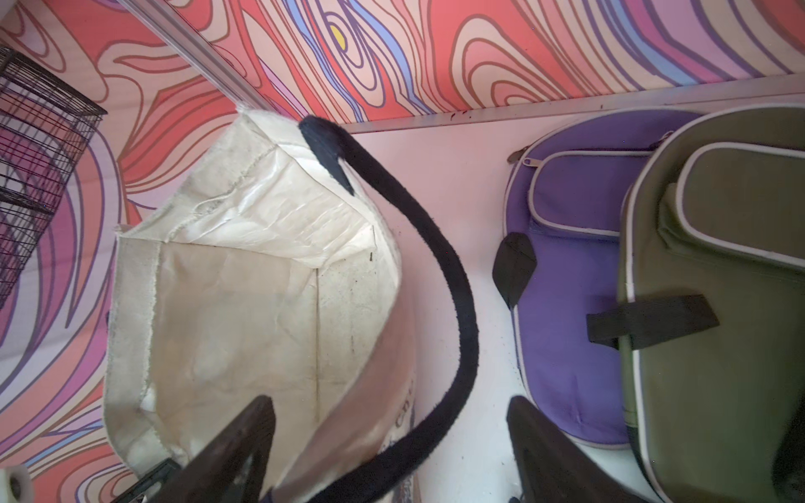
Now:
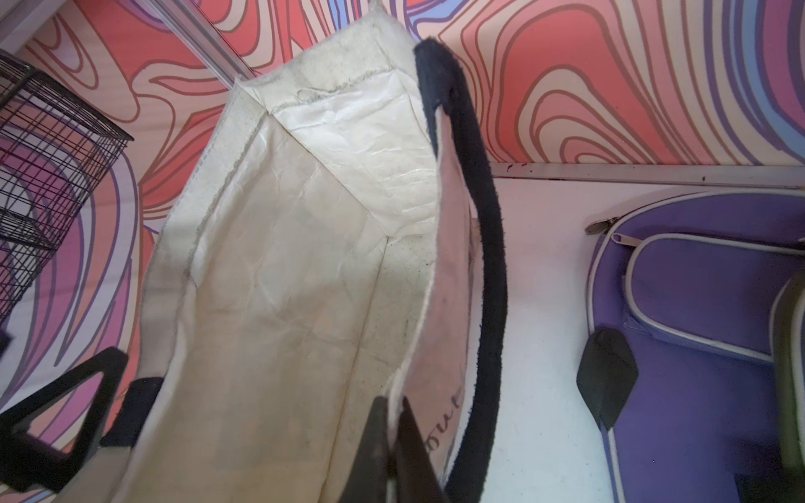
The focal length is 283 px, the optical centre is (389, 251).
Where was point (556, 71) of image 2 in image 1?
[472, 20]
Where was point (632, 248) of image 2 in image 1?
[535, 168]
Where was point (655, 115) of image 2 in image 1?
[556, 53]
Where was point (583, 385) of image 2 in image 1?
[497, 279]
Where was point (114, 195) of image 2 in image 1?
[96, 172]
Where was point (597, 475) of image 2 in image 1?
[508, 343]
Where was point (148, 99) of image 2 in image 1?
[115, 79]
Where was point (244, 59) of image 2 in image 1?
[201, 34]
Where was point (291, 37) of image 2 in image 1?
[243, 10]
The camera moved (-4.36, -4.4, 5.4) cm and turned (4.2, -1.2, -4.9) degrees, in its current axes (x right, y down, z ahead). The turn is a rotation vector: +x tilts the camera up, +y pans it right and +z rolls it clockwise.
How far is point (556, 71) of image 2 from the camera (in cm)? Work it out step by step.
Same point in image 1: (472, 20)
Lens distortion: small, but non-square pixels can throw off triangulation
Depth ~ 27.2 cm
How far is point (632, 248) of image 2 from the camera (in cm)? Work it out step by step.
Same point in image 1: (535, 168)
Lens distortion: small
Corrected for the turn = (535, 168) rotated by (-4.2, 1.2, 4.9) degrees = (546, 202)
Parallax in x = 546 - 632 = -86 px
Pixels from centre = 546 - 389 = 157 px
Depth = (focal length * move right - pixels from centre * move ahead) / parallax = (283 * (-4.36) - 157 * 5.4) / (-86) = (-1233.88 - 847.8) / (-86) = -2081.68 / (-86) = 24.2 cm
